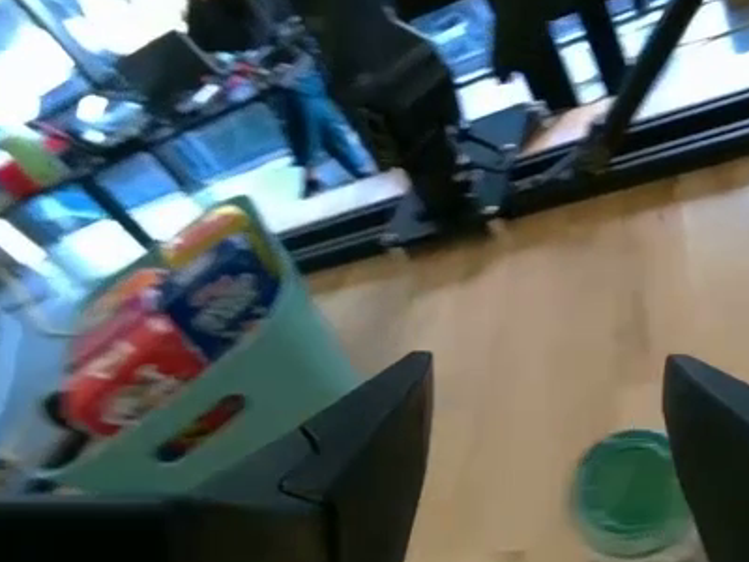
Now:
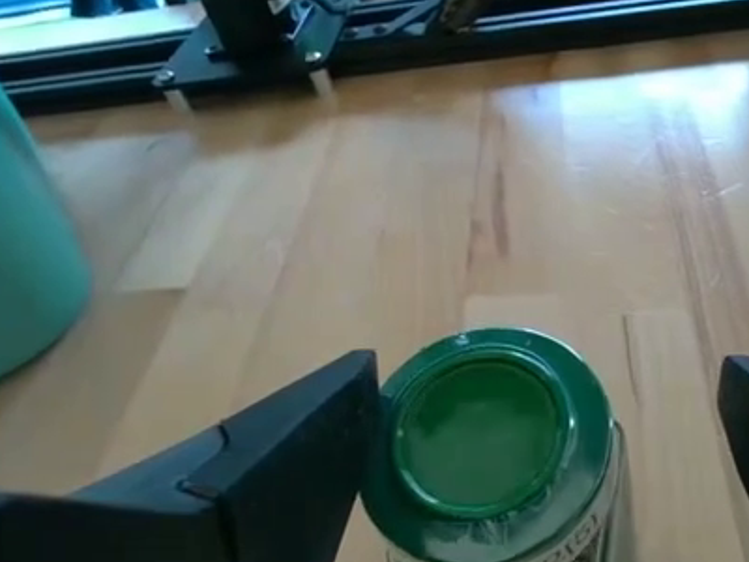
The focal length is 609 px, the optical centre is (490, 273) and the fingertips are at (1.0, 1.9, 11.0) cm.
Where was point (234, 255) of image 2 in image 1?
[450, 369]
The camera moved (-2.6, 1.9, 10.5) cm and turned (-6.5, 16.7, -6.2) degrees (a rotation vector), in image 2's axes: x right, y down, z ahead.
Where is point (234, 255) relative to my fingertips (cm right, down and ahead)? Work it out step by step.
Match in image 1: (450, 369)
Lens distortion: small
Corrected for the turn = (450, 369) rotated by (6.5, -16.7, 6.2) degrees = (257, 288)
Shift in y = 288 − 255 = 33 px
Pixels from centre = 288 − 273 = 15 px
Depth = (focal length × move down − pixels from centre × move ahead) / shift = (609 × 1.9 − 15 × 10.5) / 33 = (1157.1 − 157.5) / 33 = 999.6 / 33 = 30.3 cm
Right of the camera = (x − centre x) × depth / focal length = (234 − 490) × 30.3 / 609 = -12.7 cm
Down from the camera = (y − centre y) × depth / focal length = (255 − 273) × 30.3 / 609 = -0.9 cm
From the fingertips = (right, down, depth) − fingertips = (-12.7, -0.9, 30.3) − (1.0, 1.9, 11.0) = (-13.7, -2.8, 19.3) cm
Would closing now pinch that exact spot? no
